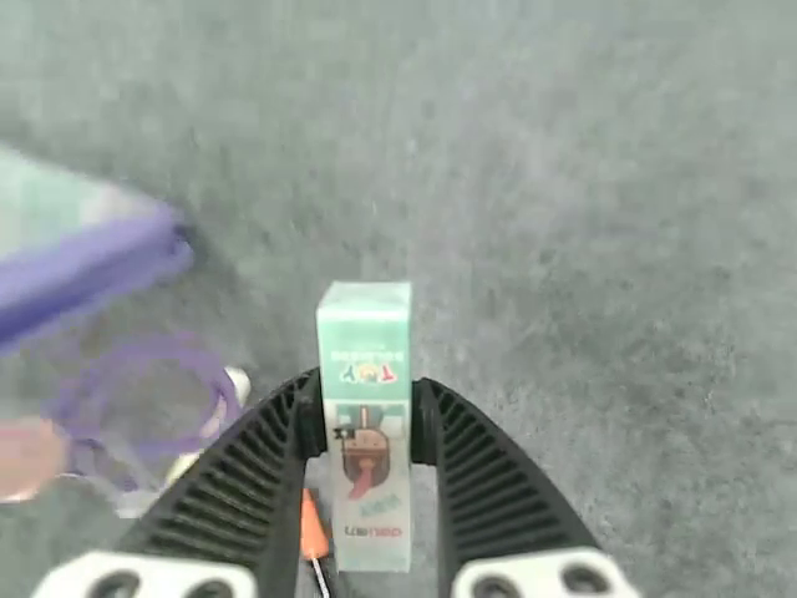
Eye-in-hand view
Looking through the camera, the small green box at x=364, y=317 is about 11.3 cm away.
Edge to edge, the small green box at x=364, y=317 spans 1.8 cm.
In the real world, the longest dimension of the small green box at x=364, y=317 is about 6.6 cm.
